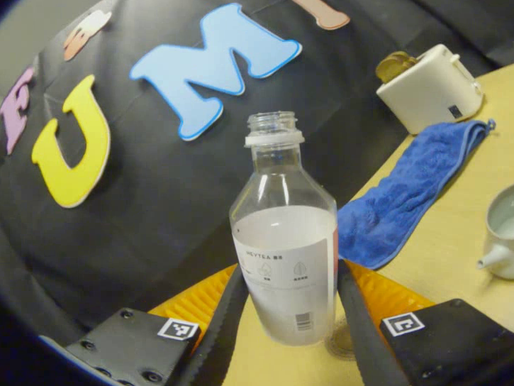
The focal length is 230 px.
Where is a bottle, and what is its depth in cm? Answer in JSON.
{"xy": [283, 207], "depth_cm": 10.5}
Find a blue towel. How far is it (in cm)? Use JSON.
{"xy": [378, 218], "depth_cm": 34.3}
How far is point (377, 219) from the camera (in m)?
0.341
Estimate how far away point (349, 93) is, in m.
0.594
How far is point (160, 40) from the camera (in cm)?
51.8
